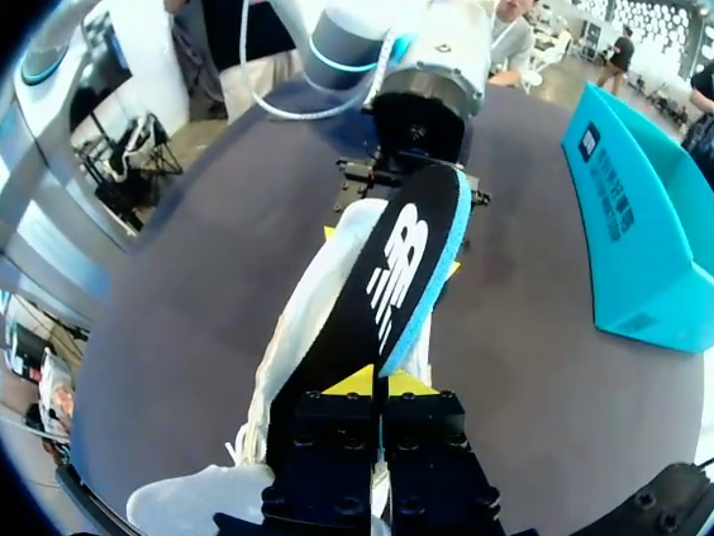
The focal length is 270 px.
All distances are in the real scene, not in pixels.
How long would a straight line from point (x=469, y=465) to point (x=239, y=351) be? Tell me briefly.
Straight line: 0.225m.
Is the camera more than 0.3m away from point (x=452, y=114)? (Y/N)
N
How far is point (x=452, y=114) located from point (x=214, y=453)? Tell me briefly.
Roughly 0.335m in a straight line.
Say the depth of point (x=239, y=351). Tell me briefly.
0.227m.
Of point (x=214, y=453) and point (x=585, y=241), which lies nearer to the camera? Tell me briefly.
Point (x=214, y=453), by the look of it.
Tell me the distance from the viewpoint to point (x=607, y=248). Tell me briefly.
I'd say 0.196m.
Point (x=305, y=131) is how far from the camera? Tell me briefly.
Maybe 0.393m.
